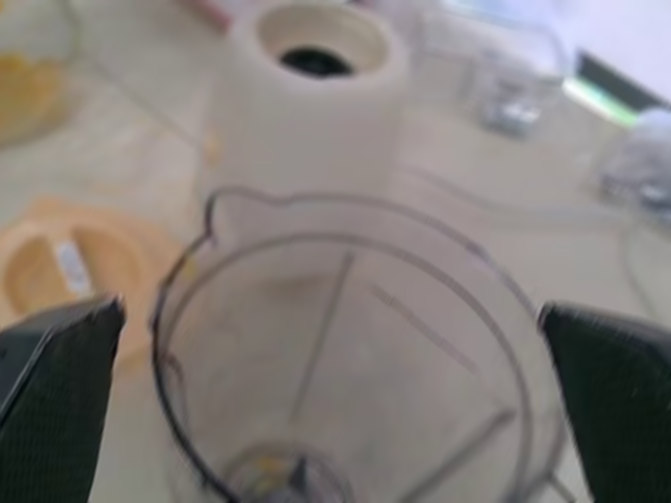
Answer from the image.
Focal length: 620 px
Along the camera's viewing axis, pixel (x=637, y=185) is 555 millimeters out.
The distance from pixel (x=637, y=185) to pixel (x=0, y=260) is 507 millimeters.
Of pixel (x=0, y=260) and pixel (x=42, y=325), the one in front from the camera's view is pixel (x=42, y=325).
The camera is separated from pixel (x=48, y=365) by 68 millimeters.
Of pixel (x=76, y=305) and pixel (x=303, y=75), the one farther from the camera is pixel (x=303, y=75).
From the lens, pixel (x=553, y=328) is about 102 millimeters away.
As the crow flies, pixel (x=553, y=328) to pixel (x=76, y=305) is 75 millimeters.
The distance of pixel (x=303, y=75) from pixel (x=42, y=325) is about 279 millimeters.
